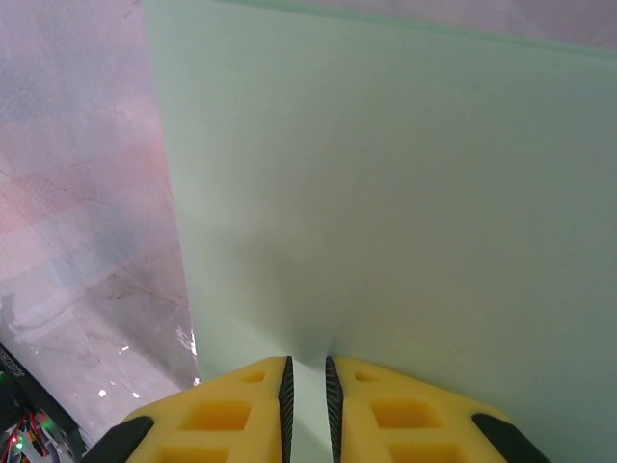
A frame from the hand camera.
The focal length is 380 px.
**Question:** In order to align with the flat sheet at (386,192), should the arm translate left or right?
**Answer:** Right.

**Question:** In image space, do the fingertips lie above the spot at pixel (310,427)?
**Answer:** Yes.

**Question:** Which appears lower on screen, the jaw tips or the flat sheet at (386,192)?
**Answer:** The jaw tips.

